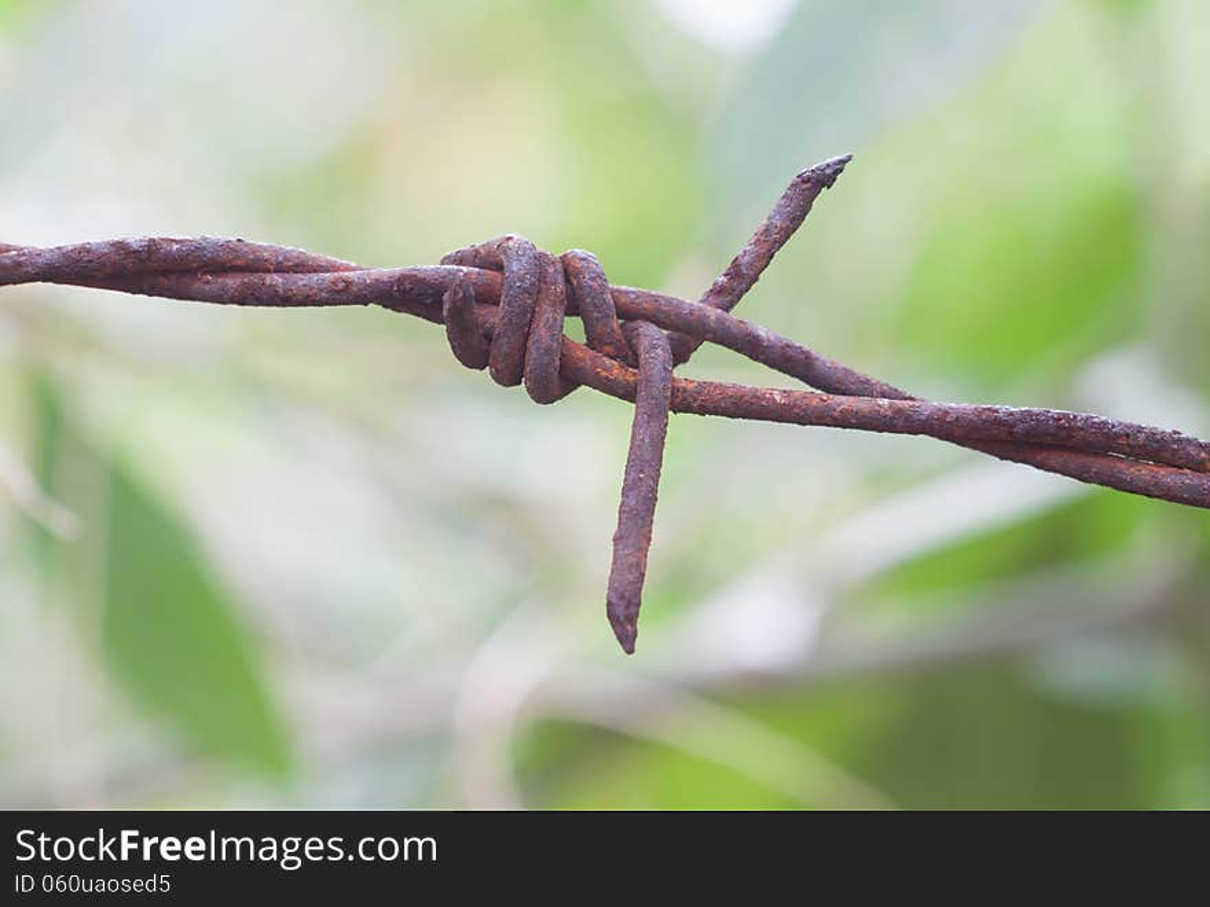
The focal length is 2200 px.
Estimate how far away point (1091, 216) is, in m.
0.33
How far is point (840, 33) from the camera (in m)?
0.21
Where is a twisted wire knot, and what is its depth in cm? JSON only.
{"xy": [545, 382], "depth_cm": 13.6}
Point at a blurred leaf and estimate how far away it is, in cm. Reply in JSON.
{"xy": [164, 610], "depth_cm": 29.0}
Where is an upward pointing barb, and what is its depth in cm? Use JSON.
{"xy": [765, 245], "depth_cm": 13.9}
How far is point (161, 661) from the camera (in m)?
0.29
